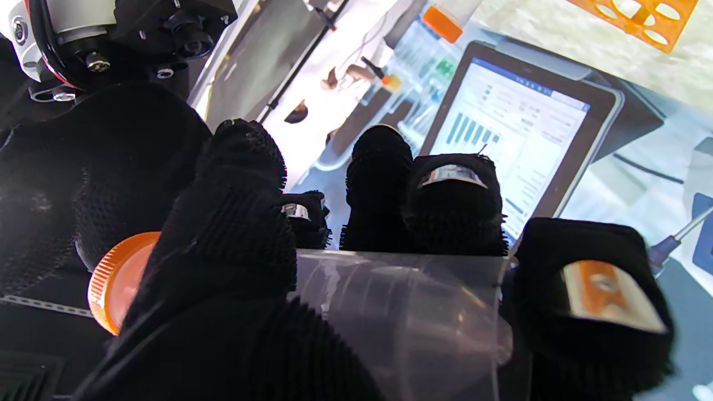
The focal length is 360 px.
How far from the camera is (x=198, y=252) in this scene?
0.068 m

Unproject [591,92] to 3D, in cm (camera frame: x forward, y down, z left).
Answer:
(65.6, -20.4, -44.1)

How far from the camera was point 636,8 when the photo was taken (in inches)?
8.38

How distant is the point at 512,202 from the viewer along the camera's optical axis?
0.697 m

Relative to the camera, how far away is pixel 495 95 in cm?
80.7

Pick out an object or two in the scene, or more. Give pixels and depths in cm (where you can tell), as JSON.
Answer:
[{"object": "clear test tube", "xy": [411, 316]}, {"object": "capped tube", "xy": [450, 6], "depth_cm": 27.6}]

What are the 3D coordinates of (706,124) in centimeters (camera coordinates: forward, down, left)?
(51.2, -11.3, -52.3)

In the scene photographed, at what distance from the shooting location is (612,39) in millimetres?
393

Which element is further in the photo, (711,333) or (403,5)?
(403,5)

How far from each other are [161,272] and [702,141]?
0.710 metres

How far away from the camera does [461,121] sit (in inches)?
33.43

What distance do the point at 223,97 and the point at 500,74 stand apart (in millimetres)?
1840

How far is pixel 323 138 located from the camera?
116.9 cm

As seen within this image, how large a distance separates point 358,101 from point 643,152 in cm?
74.3

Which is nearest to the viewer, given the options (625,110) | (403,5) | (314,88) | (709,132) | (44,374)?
(709,132)

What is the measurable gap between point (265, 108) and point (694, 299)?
59.61 inches

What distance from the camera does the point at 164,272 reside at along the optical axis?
0.215 ft

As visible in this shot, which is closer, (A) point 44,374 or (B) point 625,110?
(B) point 625,110
